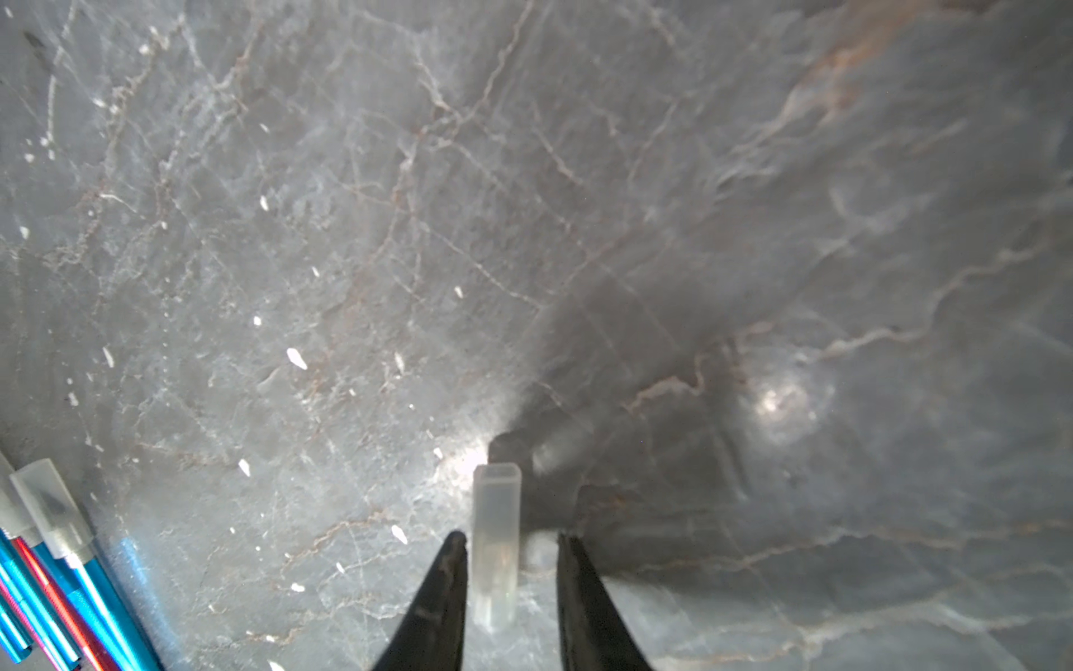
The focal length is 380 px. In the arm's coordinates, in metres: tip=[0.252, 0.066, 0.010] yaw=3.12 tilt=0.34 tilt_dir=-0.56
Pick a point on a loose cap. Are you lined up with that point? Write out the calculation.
Loose cap: pixel (495, 523)
Spot straight below the gripper: (522, 541)
Gap right in the picture ≈ -0.007 m
Gap up in the picture ≈ 0.004 m
Picture right, in the arm's axes = (cos(yaw), sin(yaw)) = (cos(3.12), sin(3.12)) = (-1.000, 0.022)
Picture up, in the arm's axes = (-sin(yaw), cos(yaw)) = (-0.022, -1.000)
Move = gap right × picture right + gap up × picture up = -0.007 × (-1.000, 0.022) + 0.004 × (-0.022, -1.000) = (0.007, -0.004) m
Goal = tip + move = (0.252, 0.066) + (0.007, -0.004) = (0.259, 0.062) m
Length of the move = √(0.007² + (-0.004)²) = 0.008 m
Lined up (within 0.02 m)? 0.008 < 0.02, so yes
